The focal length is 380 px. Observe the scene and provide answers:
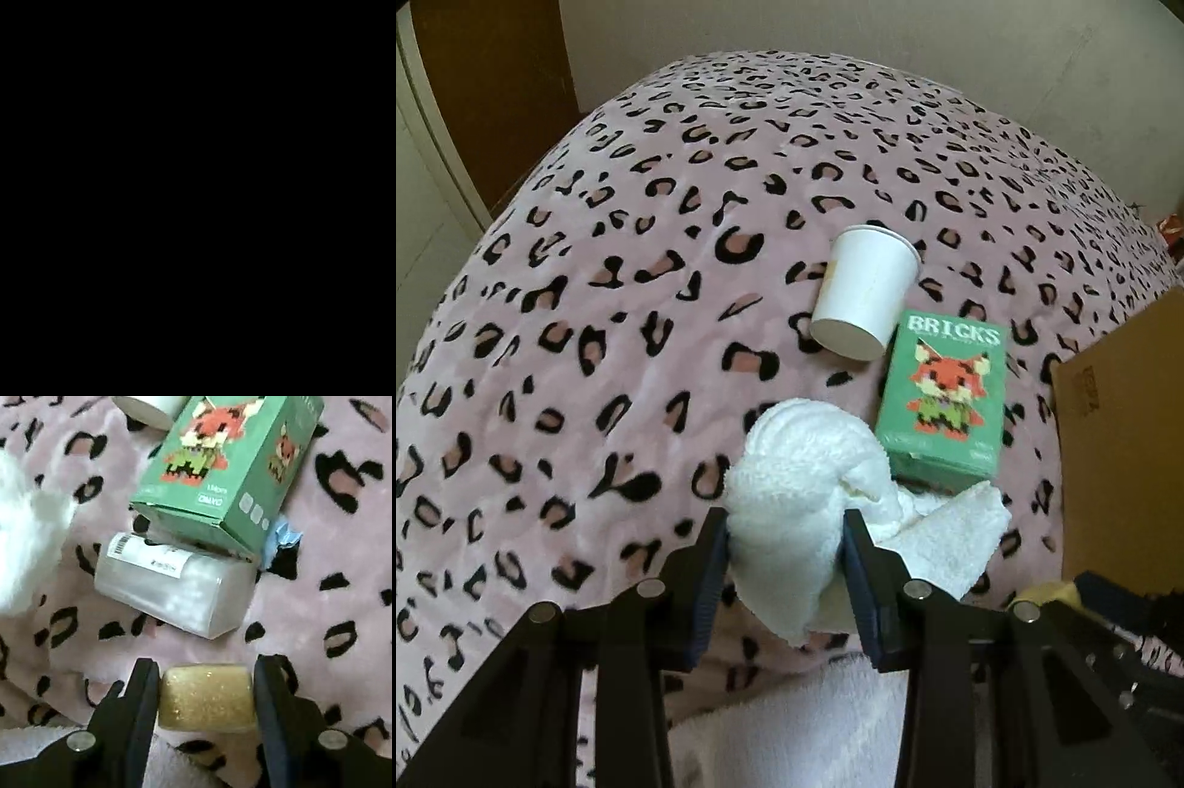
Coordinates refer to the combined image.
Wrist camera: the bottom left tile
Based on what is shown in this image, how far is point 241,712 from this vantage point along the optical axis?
119mm

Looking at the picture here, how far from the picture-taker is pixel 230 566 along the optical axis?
0.650 feet

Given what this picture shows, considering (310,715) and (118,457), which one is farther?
(118,457)

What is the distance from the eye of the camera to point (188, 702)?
11.9 centimetres

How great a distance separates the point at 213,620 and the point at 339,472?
125 mm

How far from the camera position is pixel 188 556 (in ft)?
0.65

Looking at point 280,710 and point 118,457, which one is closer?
point 280,710

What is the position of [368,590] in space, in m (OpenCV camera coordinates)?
(0.101, 0.000, 0.210)

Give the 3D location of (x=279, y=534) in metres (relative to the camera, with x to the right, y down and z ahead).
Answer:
(0.048, -0.033, 0.213)

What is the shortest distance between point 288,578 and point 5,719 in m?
0.25

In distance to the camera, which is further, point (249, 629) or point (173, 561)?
point (249, 629)

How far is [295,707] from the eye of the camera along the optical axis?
9.3 centimetres

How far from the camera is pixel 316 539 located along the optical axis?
0.23 m

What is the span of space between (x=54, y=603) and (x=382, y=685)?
0.767 feet

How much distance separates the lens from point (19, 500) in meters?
0.16

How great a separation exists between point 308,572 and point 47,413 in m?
0.28

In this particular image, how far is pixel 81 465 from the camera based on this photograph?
289mm
